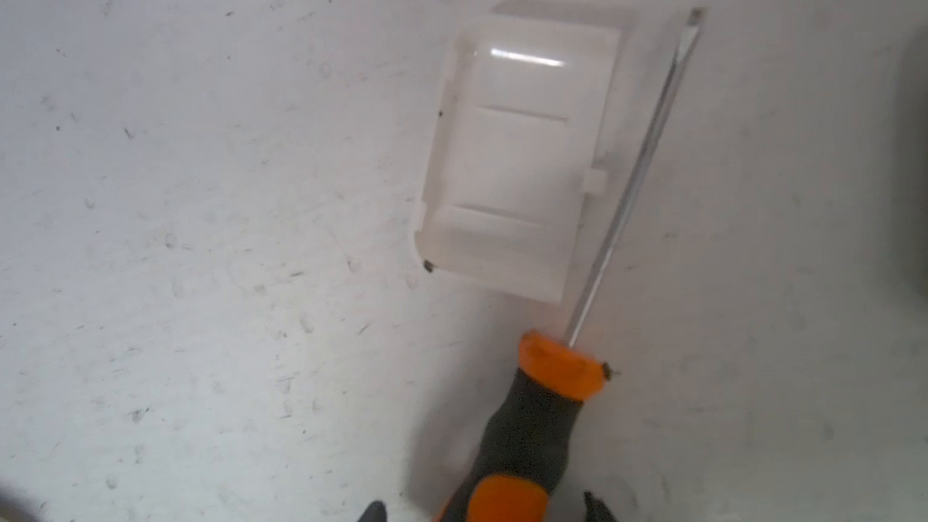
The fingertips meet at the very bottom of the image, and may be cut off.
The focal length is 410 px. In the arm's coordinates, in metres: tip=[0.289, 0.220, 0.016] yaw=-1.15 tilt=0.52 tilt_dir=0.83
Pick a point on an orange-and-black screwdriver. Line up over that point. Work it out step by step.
Orange-and-black screwdriver: pixel (510, 498)
Going straight down, the gripper lands at: (481, 521)
Gap right in the picture ≈ 0.008 m
Gap up in the picture ≈ 0.012 m
Picture right, in the arm's axes = (cos(yaw), sin(yaw)) = (cos(-1.15), sin(-1.15)) = (0.408, -0.913)
Picture up, in the arm's axes = (-sin(yaw), cos(yaw)) = (0.913, 0.408)
Move = gap right × picture right + gap up × picture up = 0.008 × (0.408, -0.913) + 0.012 × (0.913, 0.408) = (0.014, -0.002) m
Goal = tip + move = (0.289, 0.220) + (0.014, -0.002) = (0.303, 0.218) m
Distance to move = √(0.014² + (-0.002)²) = 0.014 m
Lined up already (within 0.02 m)? 0.014 < 0.02, so yes
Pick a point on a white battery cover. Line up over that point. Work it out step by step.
White battery cover: pixel (510, 148)
Going straight down, the gripper lands at: (481, 521)
Gap right in the picture ≈ 0.006 m
Gap up in the picture ≈ 0.083 m
Picture right, in the arm's axes = (cos(yaw), sin(yaw)) = (cos(-1.15), sin(-1.15)) = (0.408, -0.913)
Picture up, in the arm's axes = (-sin(yaw), cos(yaw)) = (0.913, 0.408)
Move = gap right × picture right + gap up × picture up = 0.006 × (0.408, -0.913) + 0.083 × (0.913, 0.408) = (0.078, 0.028) m
Goal = tip + move = (0.289, 0.220) + (0.078, 0.028) = (0.367, 0.248) m
Distance to move = √(0.078² + 0.028²) = 0.083 m
Lined up already (within 0.02 m)? 0.083 ≥ 0.02, so no
